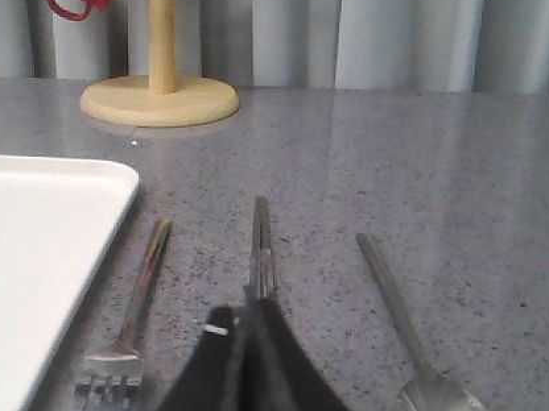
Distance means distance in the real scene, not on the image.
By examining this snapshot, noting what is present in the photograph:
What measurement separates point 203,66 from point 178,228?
0.361 m

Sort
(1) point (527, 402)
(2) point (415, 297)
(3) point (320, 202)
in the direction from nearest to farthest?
(1) point (527, 402) → (2) point (415, 297) → (3) point (320, 202)

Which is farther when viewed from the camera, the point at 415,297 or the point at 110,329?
the point at 415,297

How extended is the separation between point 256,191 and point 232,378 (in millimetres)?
346

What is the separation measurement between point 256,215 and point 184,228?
0.047m

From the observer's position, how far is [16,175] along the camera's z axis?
431 mm

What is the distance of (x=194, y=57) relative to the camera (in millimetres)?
671

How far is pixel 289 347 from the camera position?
0.096 metres

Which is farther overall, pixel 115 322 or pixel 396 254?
pixel 396 254

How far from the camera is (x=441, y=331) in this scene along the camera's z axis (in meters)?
0.298

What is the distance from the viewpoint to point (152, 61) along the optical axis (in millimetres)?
595

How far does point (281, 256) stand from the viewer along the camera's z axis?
13.87 inches

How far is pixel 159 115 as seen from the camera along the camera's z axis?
1.810ft

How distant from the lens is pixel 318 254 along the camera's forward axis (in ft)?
1.167

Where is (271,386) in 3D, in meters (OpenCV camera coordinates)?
(0.000, 0.023, 0.085)

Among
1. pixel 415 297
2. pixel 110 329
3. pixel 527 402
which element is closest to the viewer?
pixel 527 402

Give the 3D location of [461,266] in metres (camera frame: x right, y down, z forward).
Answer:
(0.098, 0.032, 0.351)

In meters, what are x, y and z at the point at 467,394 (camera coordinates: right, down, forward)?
(0.073, 0.072, 0.258)

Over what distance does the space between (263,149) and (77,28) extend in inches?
11.92

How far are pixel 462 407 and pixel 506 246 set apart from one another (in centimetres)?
14.6

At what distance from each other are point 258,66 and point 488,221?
1.180ft

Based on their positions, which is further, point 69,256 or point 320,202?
point 320,202

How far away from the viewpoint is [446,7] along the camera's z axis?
66.6 centimetres
